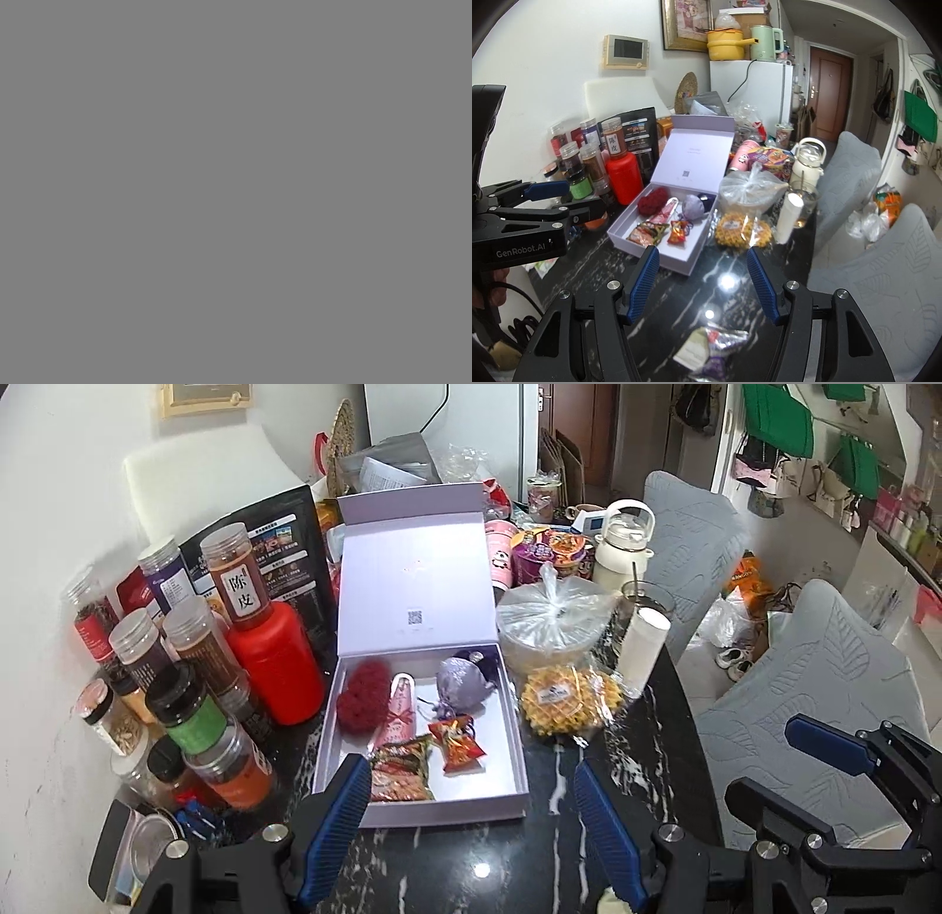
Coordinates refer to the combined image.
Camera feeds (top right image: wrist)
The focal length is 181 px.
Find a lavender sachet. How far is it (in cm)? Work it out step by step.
Position in the image: (692, 207)
Opposite edges: (687, 195), (697, 219)
Size in the image = √((697 - 687)² + (219 - 195)²) = 26 px
Physical size ≈ 6.7 cm
Depth = focal length · physical size / size in the image = 181 · 6.7 / 26 = 46.6 cm
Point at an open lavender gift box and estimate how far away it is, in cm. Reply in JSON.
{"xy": [625, 242], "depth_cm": 38.6}
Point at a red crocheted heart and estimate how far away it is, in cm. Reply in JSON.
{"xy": [652, 201], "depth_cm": 48.1}
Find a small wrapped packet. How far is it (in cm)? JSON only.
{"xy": [713, 350], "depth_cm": 20.6}
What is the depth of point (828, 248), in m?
1.17
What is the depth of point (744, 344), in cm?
24.6
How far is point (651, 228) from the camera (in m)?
0.43
